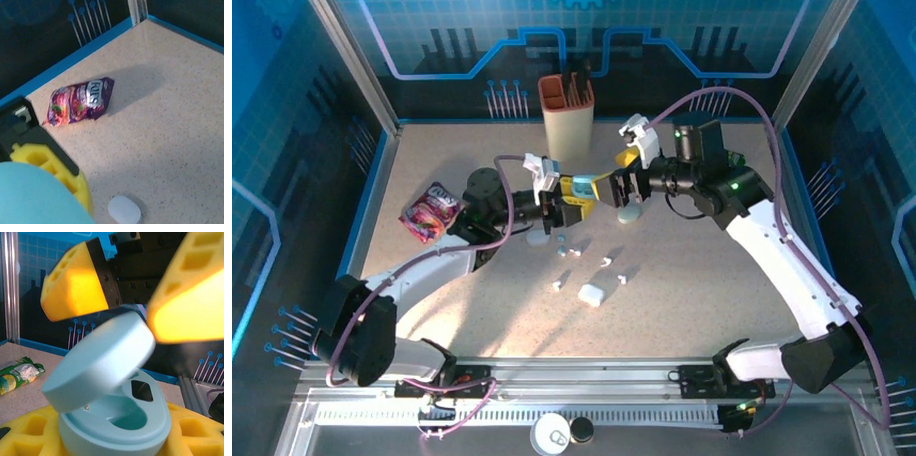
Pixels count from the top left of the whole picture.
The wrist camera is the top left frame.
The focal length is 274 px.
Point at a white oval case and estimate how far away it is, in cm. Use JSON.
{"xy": [124, 211], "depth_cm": 43.7}
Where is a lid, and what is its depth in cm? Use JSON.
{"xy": [34, 223], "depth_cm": 10.3}
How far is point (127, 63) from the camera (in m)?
0.697
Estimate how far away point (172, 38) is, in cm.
71.1
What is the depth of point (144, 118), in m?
0.574
